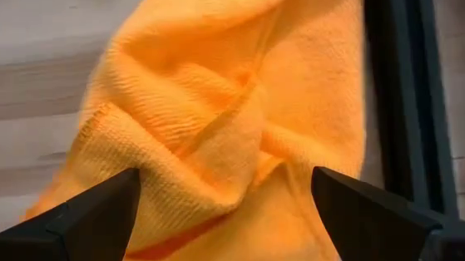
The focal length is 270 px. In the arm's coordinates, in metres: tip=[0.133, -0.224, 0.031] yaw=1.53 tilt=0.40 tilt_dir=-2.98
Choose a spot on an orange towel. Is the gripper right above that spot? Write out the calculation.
Orange towel: pixel (240, 107)
Where the gripper would land: (230, 175)
Gap right in the image ≈ 0.005 m
Gap up in the image ≈ 0.031 m
Image right, in the arm's axes = (cos(yaw), sin(yaw)) = (cos(1.53), sin(1.53)) = (0.041, 0.999)
Image up, in the arm's axes = (-sin(yaw), cos(yaw)) = (-0.999, 0.041)
Move = gap right · image right + gap up · image up = 0.005 · (0.041, 0.999) + 0.031 · (-0.999, 0.041) = (-0.031, 0.006) m
Goal = tip + move = (0.133, -0.224) + (-0.031, 0.006) = (0.102, -0.218) m
Length of the move = √((-0.031)² + 0.006²) = 0.032 m
Lined up (within 0.02 m)? 0.032 ≥ 0.02, so no
